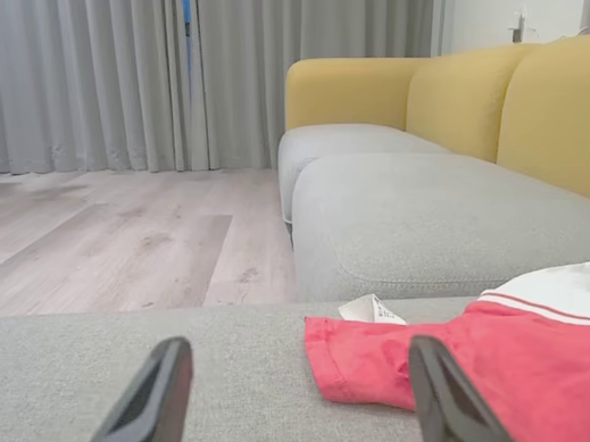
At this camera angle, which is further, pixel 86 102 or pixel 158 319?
pixel 86 102

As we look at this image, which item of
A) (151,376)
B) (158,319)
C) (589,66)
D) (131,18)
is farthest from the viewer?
(131,18)

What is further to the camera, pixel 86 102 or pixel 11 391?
pixel 86 102

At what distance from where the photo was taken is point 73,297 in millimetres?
1548

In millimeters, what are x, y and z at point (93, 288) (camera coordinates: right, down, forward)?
(-587, 197, 1620)

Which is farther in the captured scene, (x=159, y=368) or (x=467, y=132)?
(x=467, y=132)

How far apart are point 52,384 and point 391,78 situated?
2.683m

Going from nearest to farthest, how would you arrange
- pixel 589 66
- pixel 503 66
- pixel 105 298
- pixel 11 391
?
pixel 11 391 < pixel 589 66 < pixel 105 298 < pixel 503 66

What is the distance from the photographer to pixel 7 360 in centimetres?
39.8

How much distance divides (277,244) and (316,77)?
1160 millimetres

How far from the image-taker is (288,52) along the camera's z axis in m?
3.712

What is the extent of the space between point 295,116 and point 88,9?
161.1 cm

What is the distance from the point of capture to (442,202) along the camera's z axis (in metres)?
0.955

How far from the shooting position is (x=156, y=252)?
1964 mm

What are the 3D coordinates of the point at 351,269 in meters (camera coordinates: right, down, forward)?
(0.076, 0.066, 0.739)

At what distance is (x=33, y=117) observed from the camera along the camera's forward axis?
12.232 ft

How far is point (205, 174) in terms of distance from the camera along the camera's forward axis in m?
3.609

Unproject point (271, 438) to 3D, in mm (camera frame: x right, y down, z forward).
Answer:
(-13, 118, 289)

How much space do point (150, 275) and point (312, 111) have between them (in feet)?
4.901

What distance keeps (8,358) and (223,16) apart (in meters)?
3.538

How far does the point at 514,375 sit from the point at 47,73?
3937mm

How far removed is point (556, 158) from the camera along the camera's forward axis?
136.1cm

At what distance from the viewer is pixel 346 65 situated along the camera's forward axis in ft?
9.478
